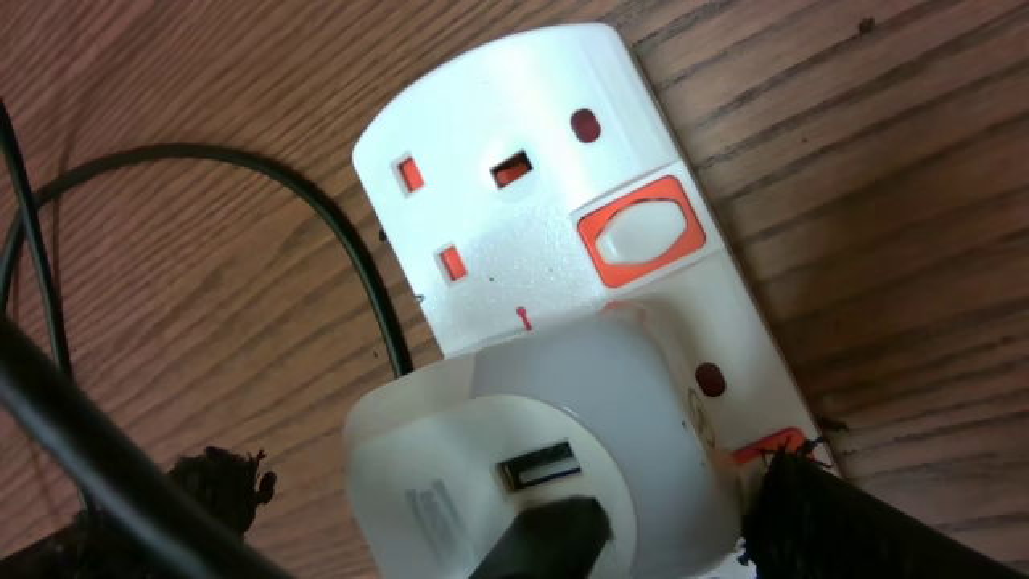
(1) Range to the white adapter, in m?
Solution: 0.077 m
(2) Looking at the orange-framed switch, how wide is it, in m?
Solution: 0.021 m
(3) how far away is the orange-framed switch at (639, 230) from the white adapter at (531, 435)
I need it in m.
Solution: 0.046 m
